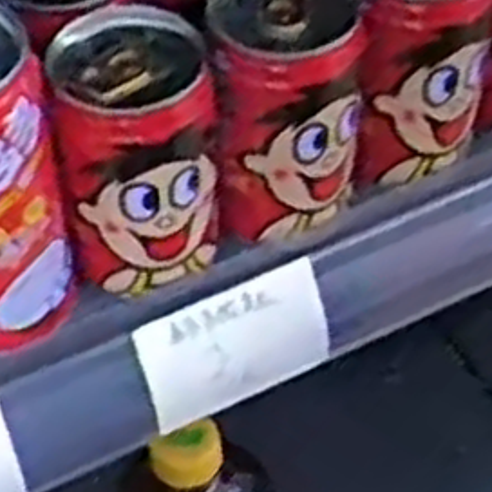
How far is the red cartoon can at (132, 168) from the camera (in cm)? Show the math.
Opposite edges: (112, 5), (156, 288)
Actual size ≈ 9.2 cm
Size in pixels = √((156 − 112)² + (288 − 5)²) = 286 px
Focal length ≈ 1230 px
Depth = focal length × actual size ÷ size in pixels = 1230 × 9.2 ÷ 286 = 39.6 cm
